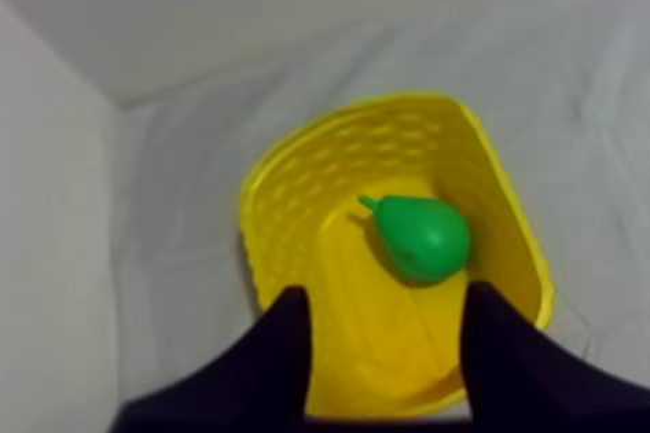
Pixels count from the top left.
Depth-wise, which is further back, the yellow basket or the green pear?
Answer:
The green pear.
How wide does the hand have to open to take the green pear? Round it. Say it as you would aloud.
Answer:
Three inches.
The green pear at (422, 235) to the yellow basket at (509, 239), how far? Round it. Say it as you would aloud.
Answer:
Three inches.
